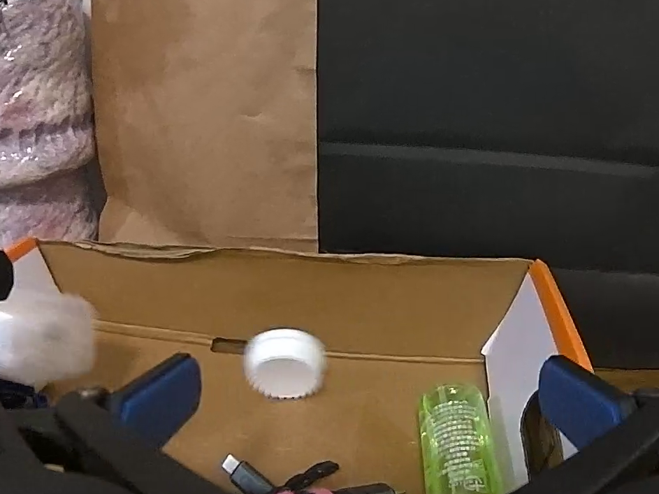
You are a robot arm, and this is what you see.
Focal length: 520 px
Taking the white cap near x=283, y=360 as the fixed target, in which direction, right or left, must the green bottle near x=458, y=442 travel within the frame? left
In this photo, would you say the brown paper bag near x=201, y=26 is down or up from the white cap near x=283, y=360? up
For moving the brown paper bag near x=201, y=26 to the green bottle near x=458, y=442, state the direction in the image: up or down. down
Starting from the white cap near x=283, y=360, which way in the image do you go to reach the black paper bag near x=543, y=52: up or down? up
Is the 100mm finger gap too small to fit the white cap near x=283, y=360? no
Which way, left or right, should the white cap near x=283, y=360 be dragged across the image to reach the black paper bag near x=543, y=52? right
